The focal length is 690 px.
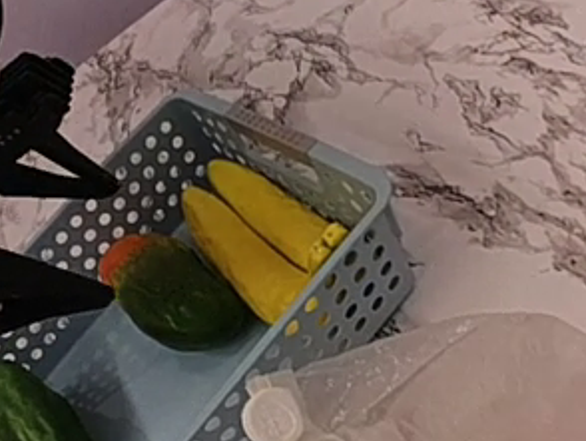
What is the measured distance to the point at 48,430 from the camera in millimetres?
374

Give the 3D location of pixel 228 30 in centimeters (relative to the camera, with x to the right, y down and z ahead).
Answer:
(-6.6, -18.6, 66.0)

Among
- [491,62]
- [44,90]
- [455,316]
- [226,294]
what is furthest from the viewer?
[491,62]

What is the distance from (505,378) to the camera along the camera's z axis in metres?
0.328

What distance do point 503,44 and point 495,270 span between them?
200 millimetres

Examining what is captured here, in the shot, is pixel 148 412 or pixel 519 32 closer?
pixel 148 412

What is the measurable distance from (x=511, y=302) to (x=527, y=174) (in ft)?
0.299

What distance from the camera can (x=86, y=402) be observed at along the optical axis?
0.444 metres

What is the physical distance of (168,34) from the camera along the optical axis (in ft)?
2.327

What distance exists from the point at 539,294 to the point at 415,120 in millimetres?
169

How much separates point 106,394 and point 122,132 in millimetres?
275

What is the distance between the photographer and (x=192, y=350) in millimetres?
408

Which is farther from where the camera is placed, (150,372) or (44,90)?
(150,372)

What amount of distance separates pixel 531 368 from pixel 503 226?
0.098m

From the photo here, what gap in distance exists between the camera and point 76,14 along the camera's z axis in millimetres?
800

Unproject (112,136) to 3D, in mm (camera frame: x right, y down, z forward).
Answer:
(-171, -79, 634)

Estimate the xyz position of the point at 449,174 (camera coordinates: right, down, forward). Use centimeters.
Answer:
(10.1, -3.0, 43.5)

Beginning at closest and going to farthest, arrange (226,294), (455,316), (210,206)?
(455,316) < (226,294) < (210,206)

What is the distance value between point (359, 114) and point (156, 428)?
0.264m

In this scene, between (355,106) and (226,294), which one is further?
(355,106)

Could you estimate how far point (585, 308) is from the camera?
340 mm

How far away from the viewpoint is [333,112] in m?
0.518

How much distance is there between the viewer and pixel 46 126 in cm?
26.7
